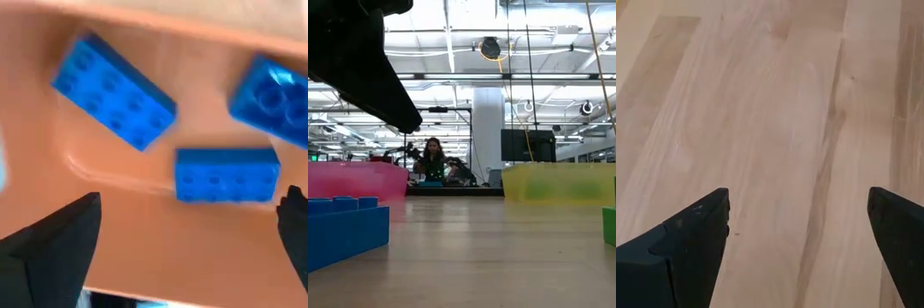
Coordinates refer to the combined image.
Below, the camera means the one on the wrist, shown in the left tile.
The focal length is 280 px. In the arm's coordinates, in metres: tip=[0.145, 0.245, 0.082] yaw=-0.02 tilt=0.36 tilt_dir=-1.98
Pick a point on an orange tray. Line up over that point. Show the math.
Orange tray: at (142, 215)
Going straight down, the gripper lands at: (194, 114)
Offset right in the image ≈ -0.030 m
Offset up in the image ≈ -0.069 m
Image right, in the arm's axes = (cos(yaw), sin(yaw)) = (cos(-0.02), sin(-0.02)) = (1.000, -0.020)
Image up, in the arm's axes = (-sin(yaw), cos(yaw)) = (0.020, 1.000)
Move = offset right * image right + offset up * image up = -0.030 * (1.000, -0.020) + (-0.069) * (0.020, 1.000) = (-0.031, -0.068) m
Goal = tip + move = (0.145, 0.245) + (-0.031, -0.068) = (0.114, 0.177) m
Distance to move = sqrt((-0.031)^2 + (-0.068)^2) = 0.075 m
Lined up before the move (within 0.02 m)? 0.075 >= 0.02, so no
